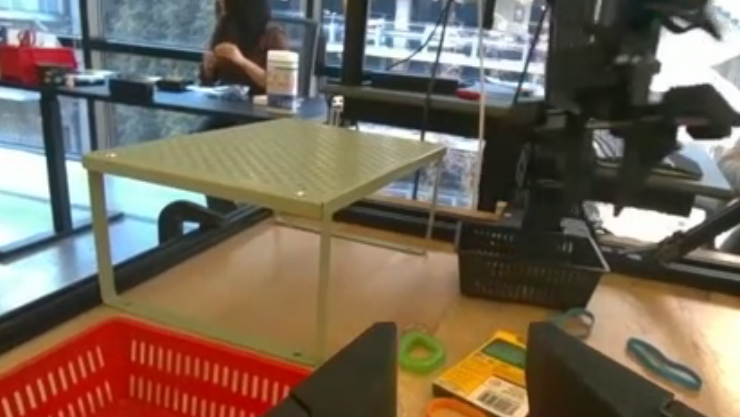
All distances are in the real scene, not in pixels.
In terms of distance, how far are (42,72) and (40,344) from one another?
91.80 inches

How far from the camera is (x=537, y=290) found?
1.884 feet

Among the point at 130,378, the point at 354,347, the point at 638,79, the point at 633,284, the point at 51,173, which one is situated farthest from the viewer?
the point at 51,173

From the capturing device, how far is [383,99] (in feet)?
3.74

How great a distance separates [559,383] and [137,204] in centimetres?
321.3

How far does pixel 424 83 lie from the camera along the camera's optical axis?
45.61 inches

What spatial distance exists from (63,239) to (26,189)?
2.700 ft

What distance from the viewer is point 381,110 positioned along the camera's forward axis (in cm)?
115.0

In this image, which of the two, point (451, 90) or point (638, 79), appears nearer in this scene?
point (638, 79)

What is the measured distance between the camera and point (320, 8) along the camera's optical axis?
325.2cm

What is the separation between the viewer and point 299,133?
64.5 cm

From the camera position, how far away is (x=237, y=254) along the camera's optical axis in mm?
671

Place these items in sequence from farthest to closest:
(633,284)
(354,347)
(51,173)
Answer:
(51,173), (633,284), (354,347)

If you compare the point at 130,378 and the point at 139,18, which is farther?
the point at 139,18

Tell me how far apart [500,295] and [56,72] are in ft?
7.98

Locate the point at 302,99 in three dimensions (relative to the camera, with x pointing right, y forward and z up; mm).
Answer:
(-241, 2176, 393)

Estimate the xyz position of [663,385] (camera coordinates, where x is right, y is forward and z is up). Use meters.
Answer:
(0.244, 0.458, -0.147)

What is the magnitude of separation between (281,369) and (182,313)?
0.23 meters

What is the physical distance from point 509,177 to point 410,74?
1.037 feet

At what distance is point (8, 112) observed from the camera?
3.74 meters

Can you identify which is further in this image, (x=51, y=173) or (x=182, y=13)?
(x=182, y=13)

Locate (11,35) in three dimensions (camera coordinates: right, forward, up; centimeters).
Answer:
(-143.0, 245.6, 68.9)

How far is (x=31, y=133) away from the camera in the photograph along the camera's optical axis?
373.1cm
